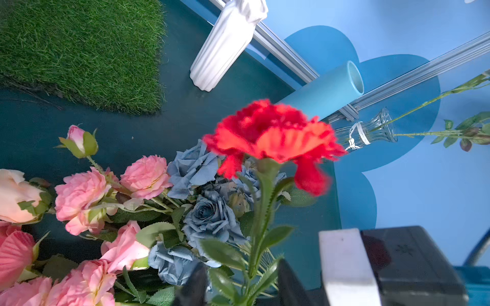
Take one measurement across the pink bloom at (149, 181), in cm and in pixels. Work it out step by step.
Real size ≈ 4.8 cm
Edge pixels: (136, 161), (158, 194)
Size in the image = sqrt((158 - 136)^2 + (194 - 161)^2) = 40 px
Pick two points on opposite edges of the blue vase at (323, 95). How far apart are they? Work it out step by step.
Real size ≈ 7.6 cm
Edge pixels: (314, 79), (333, 112)
Size in the image = sqrt((333 - 314)^2 + (112 - 79)^2) = 38 px
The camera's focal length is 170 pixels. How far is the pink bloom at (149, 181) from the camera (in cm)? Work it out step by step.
Distance = focal length * real size / size in the image = 170 * 4.8 / 40 = 20.4 cm
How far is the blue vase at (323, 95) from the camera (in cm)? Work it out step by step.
Distance = focal length * real size / size in the image = 170 * 7.6 / 38 = 34.0 cm
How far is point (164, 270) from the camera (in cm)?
20.6
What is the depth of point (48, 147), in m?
0.210
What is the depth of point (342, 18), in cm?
42.1
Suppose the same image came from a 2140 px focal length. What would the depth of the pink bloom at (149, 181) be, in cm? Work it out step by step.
Distance = focal length * real size / size in the image = 2140 * 4.8 / 40 = 256.8 cm
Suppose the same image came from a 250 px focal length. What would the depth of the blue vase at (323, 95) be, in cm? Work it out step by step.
Distance = focal length * real size / size in the image = 250 * 7.6 / 38 = 50.0 cm
